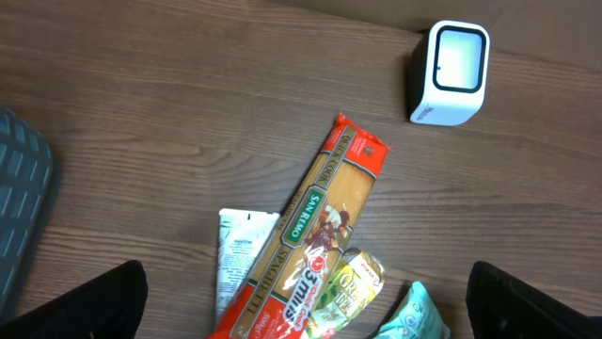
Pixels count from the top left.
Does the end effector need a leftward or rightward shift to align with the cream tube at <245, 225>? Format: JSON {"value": "left"}
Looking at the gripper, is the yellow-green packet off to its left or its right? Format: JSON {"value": "right"}
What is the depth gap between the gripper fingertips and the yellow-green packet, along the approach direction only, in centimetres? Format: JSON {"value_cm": 17.9}
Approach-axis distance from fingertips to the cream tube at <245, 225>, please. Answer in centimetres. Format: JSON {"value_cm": 23.3}
